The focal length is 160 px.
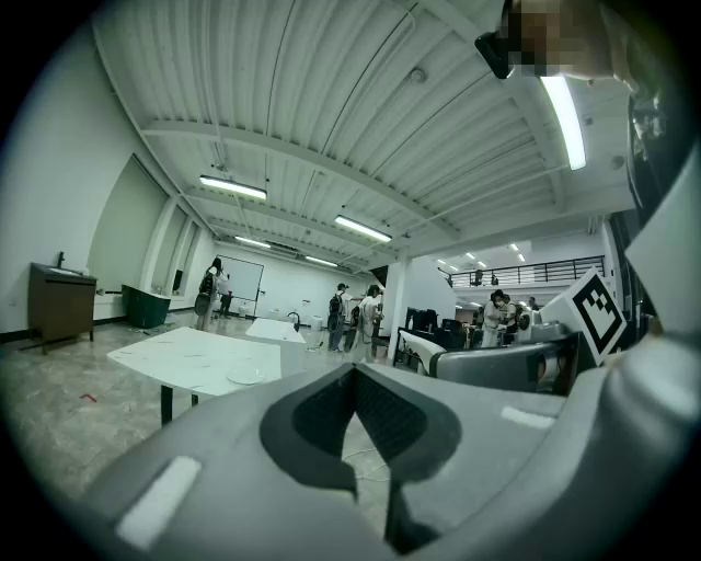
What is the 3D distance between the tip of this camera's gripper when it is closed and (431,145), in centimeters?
218.5

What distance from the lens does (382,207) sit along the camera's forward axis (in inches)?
108.69

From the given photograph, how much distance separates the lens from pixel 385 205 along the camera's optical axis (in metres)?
2.701

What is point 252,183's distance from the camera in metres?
2.439

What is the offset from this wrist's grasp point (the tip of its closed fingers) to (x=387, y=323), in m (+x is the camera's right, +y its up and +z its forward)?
(0.983, -1.164, 4.435)

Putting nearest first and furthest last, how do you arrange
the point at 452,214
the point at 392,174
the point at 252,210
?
the point at 392,174 → the point at 452,214 → the point at 252,210

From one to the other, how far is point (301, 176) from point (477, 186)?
8.400 feet

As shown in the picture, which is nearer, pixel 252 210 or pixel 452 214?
pixel 452 214

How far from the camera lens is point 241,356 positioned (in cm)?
72.4

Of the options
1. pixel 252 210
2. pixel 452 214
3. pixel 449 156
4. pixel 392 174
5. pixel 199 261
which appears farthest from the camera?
pixel 199 261

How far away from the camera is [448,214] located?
2.532m

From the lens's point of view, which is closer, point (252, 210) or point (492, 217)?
point (492, 217)

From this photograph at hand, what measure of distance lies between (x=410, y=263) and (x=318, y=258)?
2.801m

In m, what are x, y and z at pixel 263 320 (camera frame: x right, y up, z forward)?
(-1.643, -0.732, 2.797)

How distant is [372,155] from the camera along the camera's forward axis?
5.619 feet

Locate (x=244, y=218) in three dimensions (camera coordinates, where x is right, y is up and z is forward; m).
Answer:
(-2.750, 1.602, 3.645)

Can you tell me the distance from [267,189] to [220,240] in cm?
327.5

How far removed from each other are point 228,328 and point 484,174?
5657 millimetres

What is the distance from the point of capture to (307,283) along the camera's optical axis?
5121 millimetres

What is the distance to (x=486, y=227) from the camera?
7.764 ft

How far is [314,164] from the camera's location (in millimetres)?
1735

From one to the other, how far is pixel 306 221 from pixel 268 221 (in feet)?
3.988

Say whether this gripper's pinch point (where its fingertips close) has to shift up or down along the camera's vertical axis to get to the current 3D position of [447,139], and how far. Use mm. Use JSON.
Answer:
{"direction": "up", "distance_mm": 1541}

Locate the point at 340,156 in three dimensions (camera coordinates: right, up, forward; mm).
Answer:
(-154, 1582, 1793)

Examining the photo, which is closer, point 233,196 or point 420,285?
point 233,196

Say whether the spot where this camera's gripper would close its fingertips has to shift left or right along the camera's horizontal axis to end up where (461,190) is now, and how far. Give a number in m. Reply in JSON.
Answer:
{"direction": "right", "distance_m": 1.542}

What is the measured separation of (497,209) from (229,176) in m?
4.318
